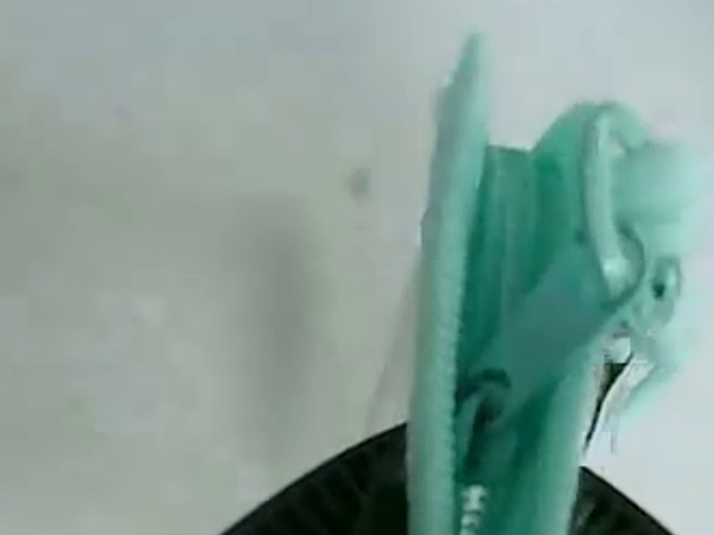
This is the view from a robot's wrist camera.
> Of point x=78, y=31 and point x=579, y=426, which is a longer way from the camera?
point x=78, y=31
> Point x=568, y=463 and point x=254, y=306: distance? No need to be exact.
233 mm
> Check whether the distance from the camera to point x=568, y=463 exceeds 200 mm. Answer yes or no.
no
> Estimate the distance between the camera and point x=239, y=454. No need to be exact.
333 mm
> Point x=579, y=426 is how far from point x=5, y=336? No need to be exact.
243 mm
> As seen in the photo, which lies farther from the camera: point x=611, y=69 or point x=254, y=306?
point x=611, y=69
> If you measured straight from point x=611, y=69 to point x=78, y=31 with a ruler, what would you get? No need to be exact.
207 mm
> What's the z-distance of point x=5, y=336 from the camera? No need to be exact.
322 mm
